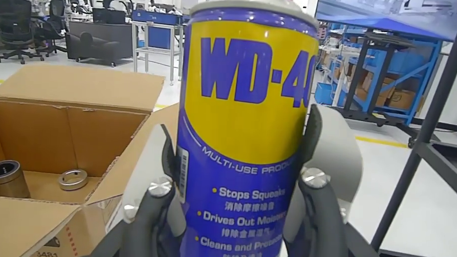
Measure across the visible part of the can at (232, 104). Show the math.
Real span ≈ 5.2 cm
Opposite edges: (180, 100), (306, 110)
Span in pixels = √((306 - 180)² + (110 - 100)²) = 126 px
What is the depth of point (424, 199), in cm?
164.5
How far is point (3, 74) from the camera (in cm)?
270.5
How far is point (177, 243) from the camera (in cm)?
9.4
